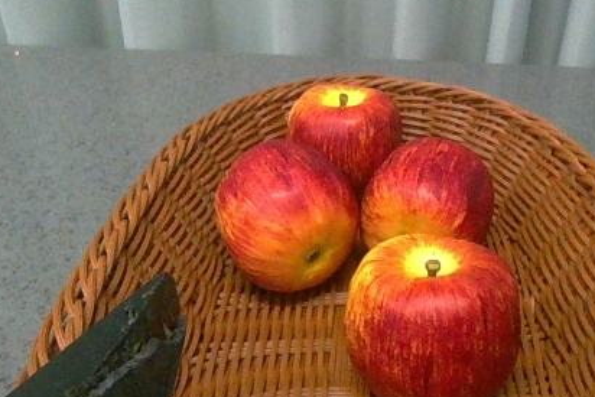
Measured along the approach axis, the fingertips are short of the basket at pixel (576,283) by 12.7 centimeters.
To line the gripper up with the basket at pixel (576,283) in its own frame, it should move 9.3 centimeters to the right and 12.0 centimeters down.
